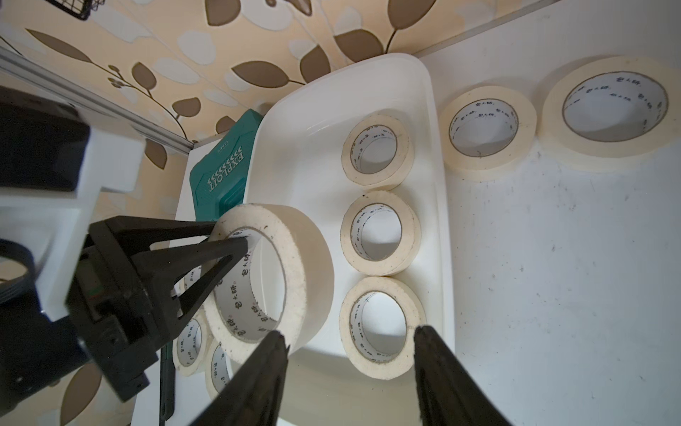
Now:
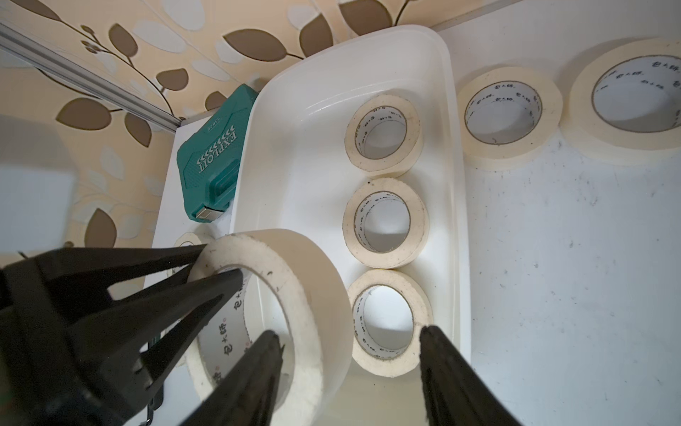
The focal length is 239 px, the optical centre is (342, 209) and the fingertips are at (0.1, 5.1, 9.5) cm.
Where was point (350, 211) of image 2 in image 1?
[347, 222]
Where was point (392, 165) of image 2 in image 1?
[384, 178]
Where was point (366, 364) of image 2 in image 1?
[363, 368]
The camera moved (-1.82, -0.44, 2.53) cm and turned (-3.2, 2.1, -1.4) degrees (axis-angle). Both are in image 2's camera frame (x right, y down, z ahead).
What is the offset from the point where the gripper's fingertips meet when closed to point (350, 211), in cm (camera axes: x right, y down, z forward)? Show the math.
Same point in image 1: (347, 222)
Lens distortion: small
Without the rotation = (347, 222) rotated by (3.2, -2.1, 1.4) degrees = (338, 209)
Disparity in x = 338 - 350 = -12 px
Pixels from centre = 338 - 342 = -4 px
Depth = (focal length * move right - pixels from centre * move ahead) / disparity = (239 * (-1.82) - (-4) * 2.53) / (-12) = (-434.98 - (-10.12)) / (-12) = -424.86 / (-12) = 35.4 cm
Right of the camera = (x - centre x) * depth / focal length = (350 - 342) * 35.4 / 239 = 1.2 cm
Down from the camera = (y - centre y) * depth / focal length = (211 - 209) * 35.4 / 239 = 0.3 cm
Offset = (right, down, depth) - fingertips = (1.2, 0.3, 35.4) - (0.1, 5.1, 9.5) = (1.1, -4.8, 25.9) cm
Is that point where the fingertips would close? no
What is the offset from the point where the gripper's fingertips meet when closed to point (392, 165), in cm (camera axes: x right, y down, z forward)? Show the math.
Same point in image 1: (384, 178)
Lens distortion: small
Without the rotation = (384, 178) rotated by (3.2, -2.1, 1.4) degrees = (376, 165)
Disparity in x = 376 - 392 = -16 px
Pixels from centre = 376 - 342 = 34 px
Depth = (focal length * move right - pixels from centre * move ahead) / disparity = (239 * (-1.82) - 34 * 2.53) / (-16) = (-434.98 - 86.02) / (-16) = -521 / (-16) = 32.6 cm
Right of the camera ≈ 6.7 cm
Down from the camera ≈ -5.6 cm
Offset = (right, down, depth) - fingertips = (6.7, -5.6, 32.6) - (0.1, 5.1, 9.5) = (6.6, -10.7, 23.1) cm
Is that point where the fingertips would close? no
